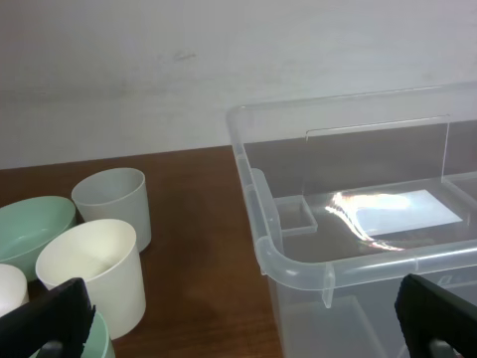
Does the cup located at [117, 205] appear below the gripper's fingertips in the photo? No.
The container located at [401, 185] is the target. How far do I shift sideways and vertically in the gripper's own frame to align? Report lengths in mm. The gripper should go 216 millimeters to the right and 134 millimeters down.
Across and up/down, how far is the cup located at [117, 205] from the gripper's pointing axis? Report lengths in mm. In gripper coordinates, pointing the fingers straight at the cup located at [117, 205] calls for a shift of 131 millimeters to the left and 94 millimeters down.
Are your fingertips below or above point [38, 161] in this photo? In the photo, the fingertips are below point [38, 161].
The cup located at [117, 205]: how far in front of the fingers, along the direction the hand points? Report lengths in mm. That'd be 209 millimeters.
